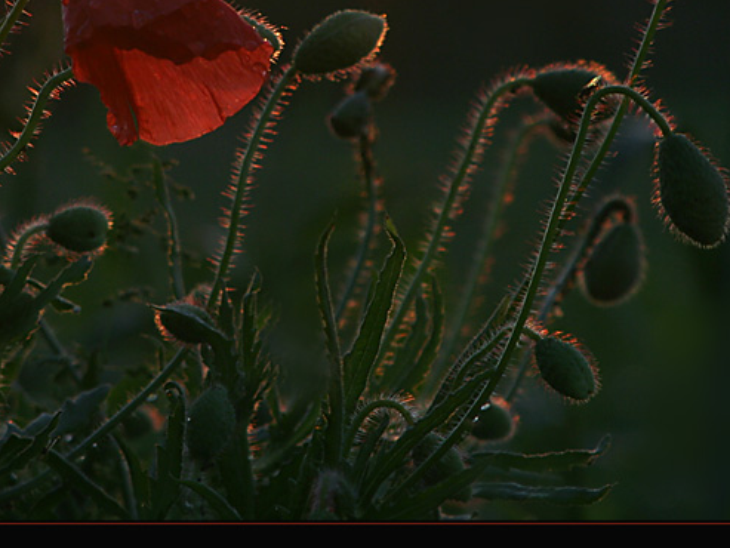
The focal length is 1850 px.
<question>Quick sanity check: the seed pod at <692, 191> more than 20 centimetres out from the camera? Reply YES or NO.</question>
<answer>YES</answer>
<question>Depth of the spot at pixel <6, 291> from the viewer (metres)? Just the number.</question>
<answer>0.33</answer>
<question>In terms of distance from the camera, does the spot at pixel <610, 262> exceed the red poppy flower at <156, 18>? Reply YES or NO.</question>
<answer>YES</answer>
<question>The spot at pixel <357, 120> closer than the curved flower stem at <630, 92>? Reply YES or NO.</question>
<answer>NO</answer>
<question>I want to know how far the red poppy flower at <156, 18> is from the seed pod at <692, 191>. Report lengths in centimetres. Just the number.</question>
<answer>10</answer>
